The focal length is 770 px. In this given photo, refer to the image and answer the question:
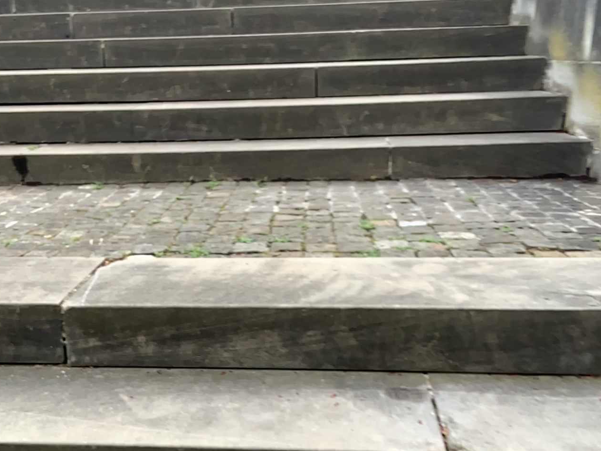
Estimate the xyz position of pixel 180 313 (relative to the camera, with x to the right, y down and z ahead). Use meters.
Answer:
(-0.25, 0.19, 1.61)

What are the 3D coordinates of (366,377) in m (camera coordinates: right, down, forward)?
(0.13, 0.31, 1.59)

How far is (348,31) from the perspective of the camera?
402 cm

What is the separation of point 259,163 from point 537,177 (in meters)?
1.09

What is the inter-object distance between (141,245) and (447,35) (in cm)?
235

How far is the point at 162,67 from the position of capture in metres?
3.86

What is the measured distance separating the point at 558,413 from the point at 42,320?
3.49 ft

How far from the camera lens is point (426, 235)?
7.11 feet

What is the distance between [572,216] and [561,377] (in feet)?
2.84

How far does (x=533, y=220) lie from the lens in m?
2.30

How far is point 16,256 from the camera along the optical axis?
2013mm

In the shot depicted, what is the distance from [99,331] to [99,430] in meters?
0.30

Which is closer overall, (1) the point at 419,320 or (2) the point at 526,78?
(1) the point at 419,320

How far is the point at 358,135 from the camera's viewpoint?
10.6 feet

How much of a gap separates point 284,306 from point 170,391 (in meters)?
0.29

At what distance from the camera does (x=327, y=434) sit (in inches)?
54.1

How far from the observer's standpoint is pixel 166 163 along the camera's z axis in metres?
3.18

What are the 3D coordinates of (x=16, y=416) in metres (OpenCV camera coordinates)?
(-0.55, 0.37, 1.44)

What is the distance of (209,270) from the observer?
73.4 inches
